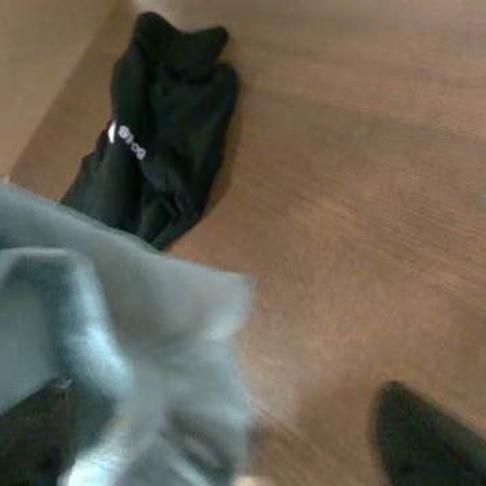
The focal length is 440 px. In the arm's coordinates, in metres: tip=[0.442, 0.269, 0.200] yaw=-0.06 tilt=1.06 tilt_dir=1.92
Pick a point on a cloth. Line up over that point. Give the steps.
Cloth: at (139, 189)
Spot straight below the gripper: (441, 450)
Gap right in the image: about -0.235 m
Gap up in the image: about 0.253 m
Image right, in the arm's axes = (cos(yaw), sin(yaw)) = (cos(-0.06), sin(-0.06)) = (0.998, -0.060)
Image up, in the arm's axes = (-sin(yaw), cos(yaw)) = (0.060, 0.998)
Move = gap right * image right + gap up * image up = -0.235 * (0.998, -0.060) + 0.253 * (0.060, 0.998) = (-0.219, 0.267) m
New position = tip + move = (0.442, 0.269) + (-0.219, 0.267) = (0.223, 0.536) m
Length of the move = sqrt((-0.219)^2 + 0.267^2) = 0.345 m
Lined up already (within 0.02 m)? 0.345 >= 0.02, so no
